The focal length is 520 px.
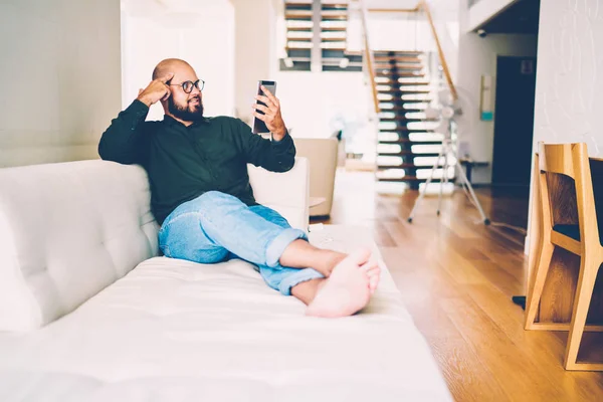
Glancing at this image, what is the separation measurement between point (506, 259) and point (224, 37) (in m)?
5.67

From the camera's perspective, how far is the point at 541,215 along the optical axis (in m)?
2.38

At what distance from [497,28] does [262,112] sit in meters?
7.35

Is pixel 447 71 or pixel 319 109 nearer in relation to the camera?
pixel 447 71

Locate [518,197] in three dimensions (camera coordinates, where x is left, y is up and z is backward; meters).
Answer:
(-2.97, 0.05, -7.17)

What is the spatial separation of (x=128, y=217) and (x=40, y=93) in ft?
1.80

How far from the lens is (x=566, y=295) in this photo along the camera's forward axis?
7.84 feet

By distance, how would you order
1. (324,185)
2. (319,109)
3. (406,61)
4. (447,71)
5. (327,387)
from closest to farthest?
(327,387), (324,185), (447,71), (406,61), (319,109)

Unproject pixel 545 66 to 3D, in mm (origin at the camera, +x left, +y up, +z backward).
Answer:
(-1732, 953, -3719)

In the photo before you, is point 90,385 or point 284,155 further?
point 284,155

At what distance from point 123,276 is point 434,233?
10.9ft

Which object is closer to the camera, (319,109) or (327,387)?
(327,387)

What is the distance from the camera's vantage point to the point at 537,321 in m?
2.36

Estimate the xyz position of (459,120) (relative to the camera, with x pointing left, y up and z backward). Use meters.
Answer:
(-1.66, 0.85, -5.48)

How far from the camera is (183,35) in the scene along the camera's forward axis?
7.58 meters

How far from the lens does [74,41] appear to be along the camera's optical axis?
2098mm

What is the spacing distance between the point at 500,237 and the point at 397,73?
20.4 feet

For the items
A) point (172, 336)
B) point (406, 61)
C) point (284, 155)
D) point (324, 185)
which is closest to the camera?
point (172, 336)

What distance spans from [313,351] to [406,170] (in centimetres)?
803

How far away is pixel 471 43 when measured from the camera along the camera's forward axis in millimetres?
8656

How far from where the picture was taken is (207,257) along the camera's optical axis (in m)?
1.76

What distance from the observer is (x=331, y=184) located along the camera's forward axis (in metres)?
5.33

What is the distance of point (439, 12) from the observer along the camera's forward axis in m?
9.18
